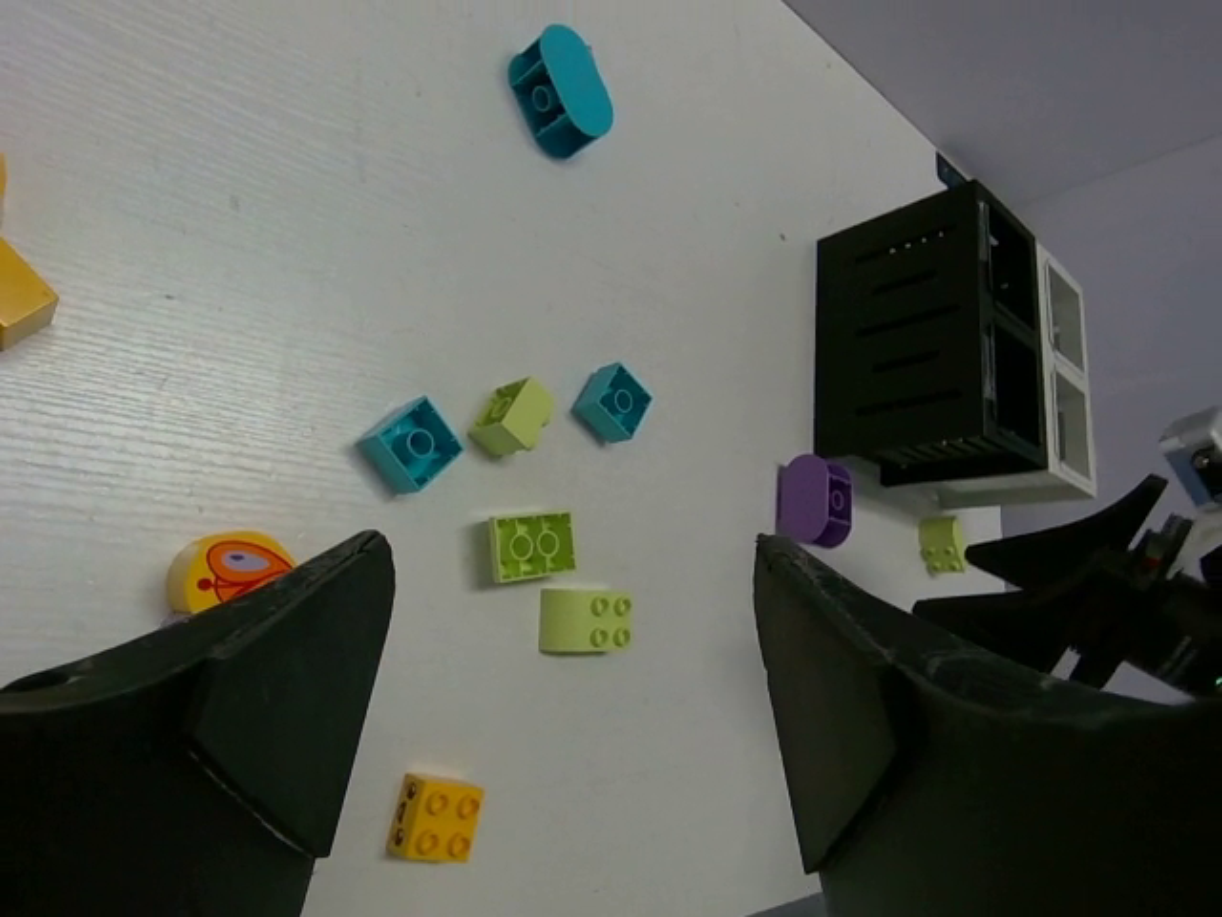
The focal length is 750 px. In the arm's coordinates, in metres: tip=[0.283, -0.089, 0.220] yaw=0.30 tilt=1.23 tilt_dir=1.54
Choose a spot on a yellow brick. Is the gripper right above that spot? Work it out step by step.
Yellow brick: at (31, 300)
Going straight down, the gripper lands at: (240, 588)
Error right in the image ≈ -0.084 m
Error up in the image ≈ 0.089 m
Image right, in the arm's axes = (cos(yaw), sin(yaw)) = (cos(0.30), sin(0.30)) = (0.955, 0.296)
Image up, in the arm's axes = (-sin(yaw), cos(yaw)) = (-0.296, 0.955)
Move = error right × image right + error up × image up = -0.084 × (0.955, 0.296) + 0.089 × (-0.296, 0.955) = (-0.107, 0.060) m
Target = tip + move = (0.283, -0.089) + (-0.107, 0.060) = (0.176, -0.029) m
Length of the move = √((-0.107)² + 0.060²) = 0.123 m
Lined up (within 0.02 m)? 0.123 ≥ 0.02, so no
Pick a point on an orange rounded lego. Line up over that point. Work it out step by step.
Orange rounded lego: at (218, 568)
Going straight down, the gripper lands at: (240, 588)
Error right in the image ≈ -0.018 m
Error up in the image ≈ 0.006 m
Image right, in the arm's axes = (cos(yaw), sin(yaw)) = (cos(0.30), sin(0.30)) = (0.955, 0.296)
Image up, in the arm's axes = (-sin(yaw), cos(yaw)) = (-0.296, 0.955)
Move = error right × image right + error up × image up = -0.018 × (0.955, 0.296) + 0.006 × (-0.296, 0.955) = (-0.019, 0.000) m
Target = tip + move = (0.283, -0.089) + (-0.019, 0.000) = (0.264, -0.089) m
Length of the move = √((-0.019)² + 0.000²) = 0.019 m
Already lined up (within 0.02 m)? 0.019 < 0.02, so yes
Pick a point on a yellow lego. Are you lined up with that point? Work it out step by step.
Yellow lego: at (434, 822)
Going straight down, the gripper lands at: (240, 588)
Error right in the image ≈ 0.085 m
Error up in the image ≈ -0.097 m
Image right, in the arm's axes = (cos(yaw), sin(yaw)) = (cos(0.30), sin(0.30)) = (0.955, 0.296)
Image up, in the arm's axes = (-sin(yaw), cos(yaw)) = (-0.296, 0.955)
Move = error right × image right + error up × image up = 0.085 × (0.955, 0.296) + (-0.097) × (-0.296, 0.955) = (0.110, -0.067) m
Target = tip + move = (0.283, -0.089) + (0.110, -0.067) = (0.393, -0.156) m
Length of the move = √(0.110² + (-0.067)²) = 0.129 m
Lined up (within 0.02 m)? 0.129 ≥ 0.02, so no
